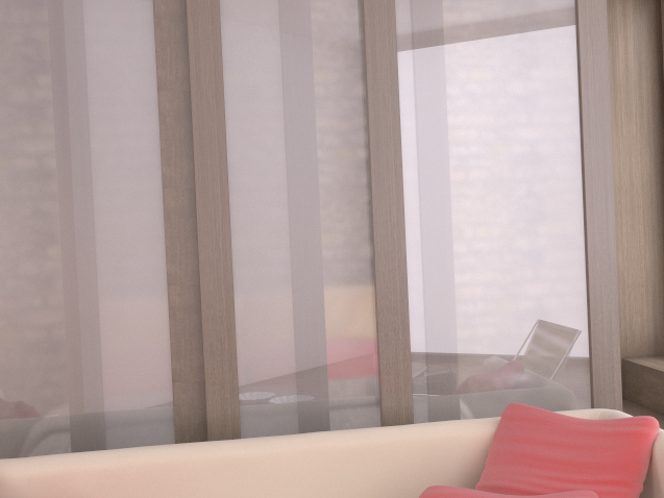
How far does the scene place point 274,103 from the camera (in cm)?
289

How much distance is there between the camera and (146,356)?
2.90m

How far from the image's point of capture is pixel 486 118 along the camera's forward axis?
292cm

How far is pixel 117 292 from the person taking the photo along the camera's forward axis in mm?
2893

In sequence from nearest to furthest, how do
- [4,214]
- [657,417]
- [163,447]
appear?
[163,447], [4,214], [657,417]

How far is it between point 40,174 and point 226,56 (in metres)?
0.67

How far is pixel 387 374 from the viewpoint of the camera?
2882 mm

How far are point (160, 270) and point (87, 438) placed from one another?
1.82ft

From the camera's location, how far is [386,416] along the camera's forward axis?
9.46 ft

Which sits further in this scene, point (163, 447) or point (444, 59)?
point (444, 59)

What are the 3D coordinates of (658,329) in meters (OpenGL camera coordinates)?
(1.99, -0.49, -5.51)

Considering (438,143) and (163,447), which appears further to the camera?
(438,143)

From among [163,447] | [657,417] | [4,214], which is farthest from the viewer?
[657,417]

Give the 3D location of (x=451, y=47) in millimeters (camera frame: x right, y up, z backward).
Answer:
(379, 638, -2905)

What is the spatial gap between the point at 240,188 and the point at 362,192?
0.38 m

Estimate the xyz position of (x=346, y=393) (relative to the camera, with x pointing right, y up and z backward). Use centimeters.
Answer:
(5, -46, -293)

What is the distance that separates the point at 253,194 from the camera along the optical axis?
2889 millimetres

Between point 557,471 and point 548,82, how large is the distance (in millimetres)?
1249

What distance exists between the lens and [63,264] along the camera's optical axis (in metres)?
2.87

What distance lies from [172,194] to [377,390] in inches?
35.0

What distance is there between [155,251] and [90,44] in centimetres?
66

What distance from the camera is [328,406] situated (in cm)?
292

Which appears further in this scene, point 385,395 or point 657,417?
point 657,417
